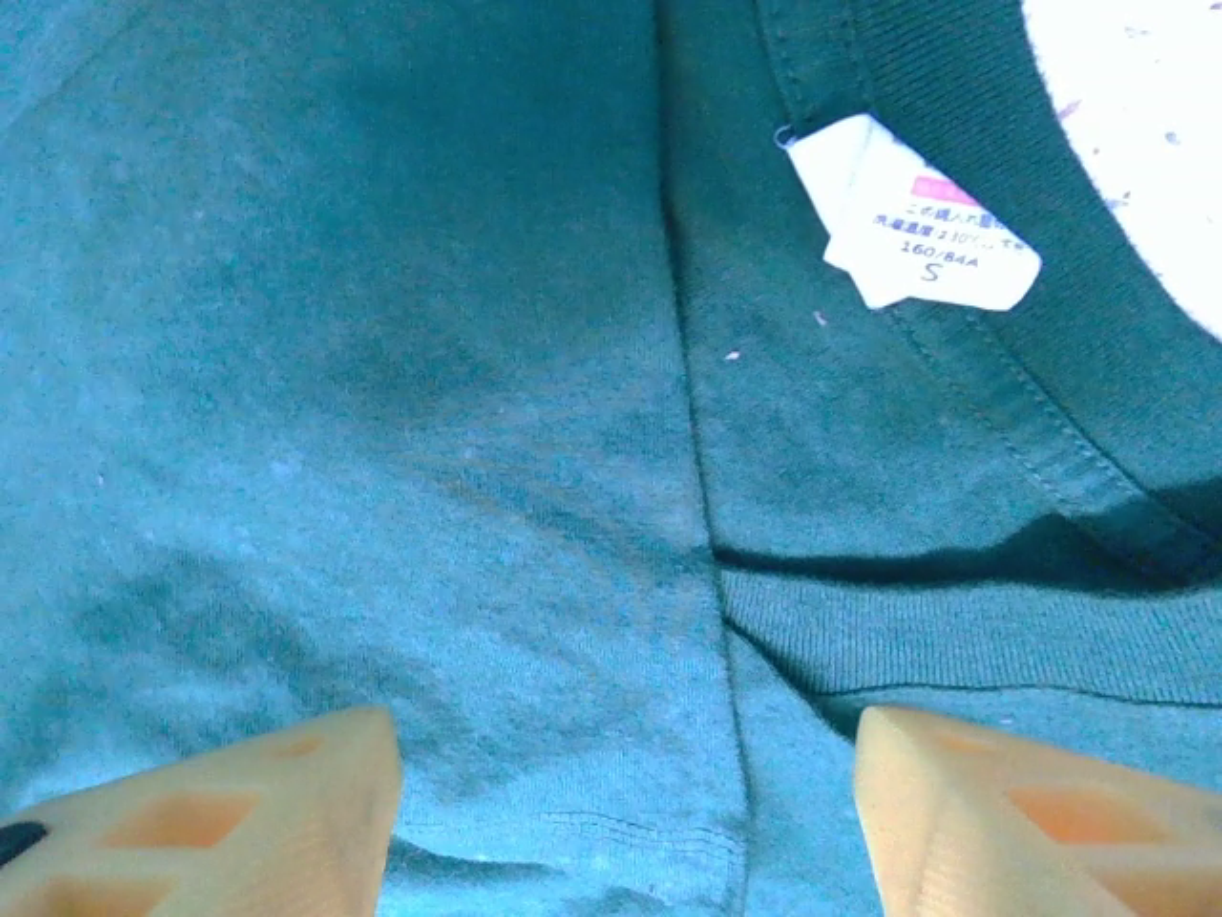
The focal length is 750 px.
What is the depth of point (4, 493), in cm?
16.0
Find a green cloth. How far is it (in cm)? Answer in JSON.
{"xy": [384, 287], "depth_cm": 12.0}
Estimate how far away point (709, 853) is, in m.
0.160
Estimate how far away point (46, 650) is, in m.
0.176
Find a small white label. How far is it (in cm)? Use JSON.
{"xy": [909, 237], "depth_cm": 9.4}
